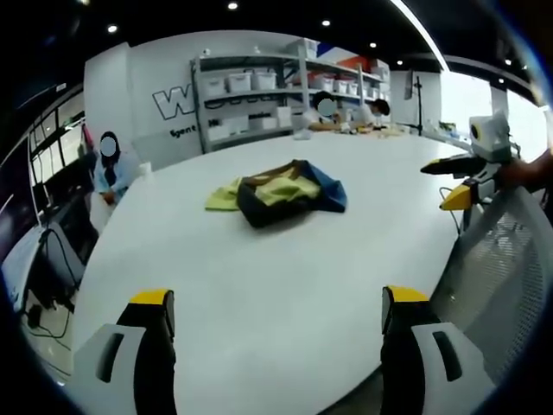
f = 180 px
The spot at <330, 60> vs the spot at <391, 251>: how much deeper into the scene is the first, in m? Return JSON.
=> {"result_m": 2.70}
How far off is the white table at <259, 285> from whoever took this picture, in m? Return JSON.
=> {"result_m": 0.22}
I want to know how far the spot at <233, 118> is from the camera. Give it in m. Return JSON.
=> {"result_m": 2.22}
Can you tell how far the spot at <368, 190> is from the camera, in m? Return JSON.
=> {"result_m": 0.41}
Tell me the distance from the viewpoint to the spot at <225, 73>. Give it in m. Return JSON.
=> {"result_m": 2.17}
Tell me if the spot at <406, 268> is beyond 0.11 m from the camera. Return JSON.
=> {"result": true}
